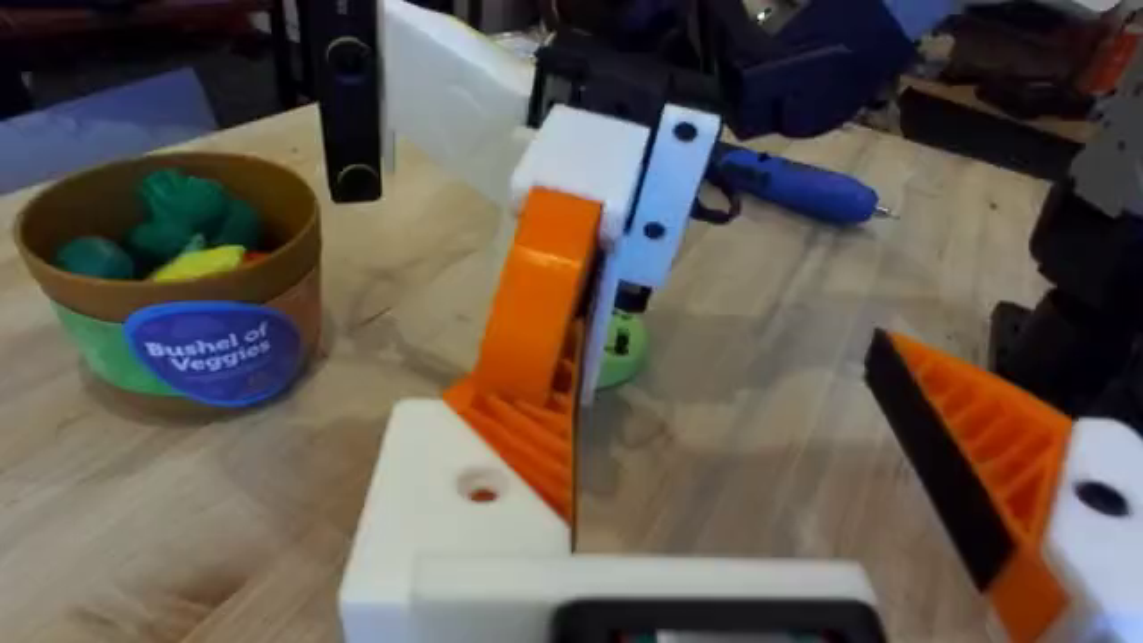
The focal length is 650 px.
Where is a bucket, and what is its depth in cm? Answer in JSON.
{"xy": [197, 345], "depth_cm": 30.9}
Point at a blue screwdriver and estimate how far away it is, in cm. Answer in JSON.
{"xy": [818, 193], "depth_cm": 62.5}
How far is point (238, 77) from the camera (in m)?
2.982
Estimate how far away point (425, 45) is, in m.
0.262
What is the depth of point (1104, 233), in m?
0.374
